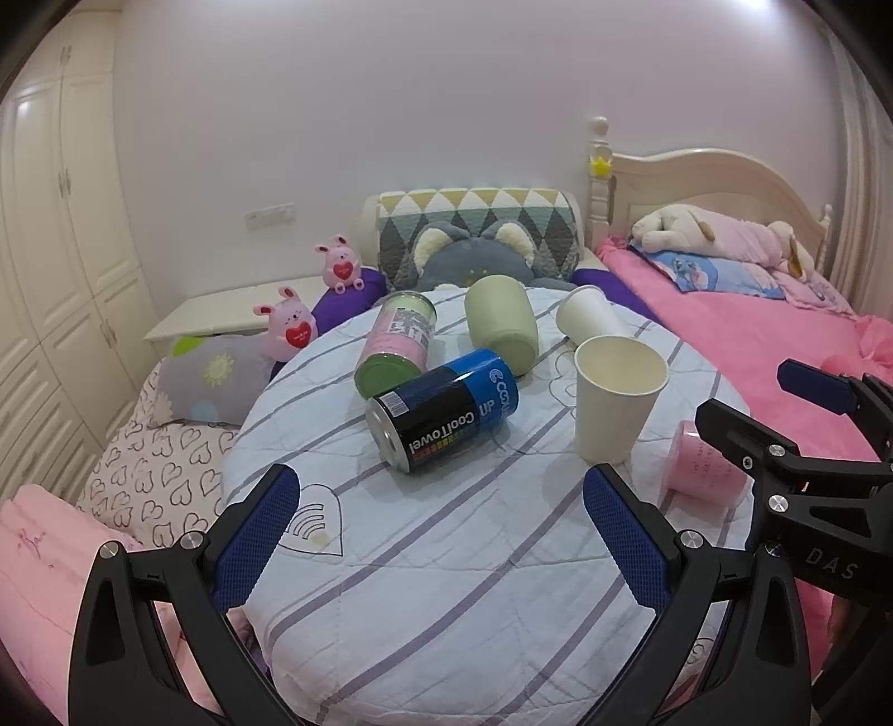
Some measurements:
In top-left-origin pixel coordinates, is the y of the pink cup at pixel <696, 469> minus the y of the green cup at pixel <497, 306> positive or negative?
positive

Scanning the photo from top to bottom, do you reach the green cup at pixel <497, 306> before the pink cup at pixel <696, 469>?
yes

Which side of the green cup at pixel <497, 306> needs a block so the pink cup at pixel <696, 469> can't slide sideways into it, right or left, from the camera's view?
right

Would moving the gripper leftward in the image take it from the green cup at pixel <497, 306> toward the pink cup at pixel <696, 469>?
no

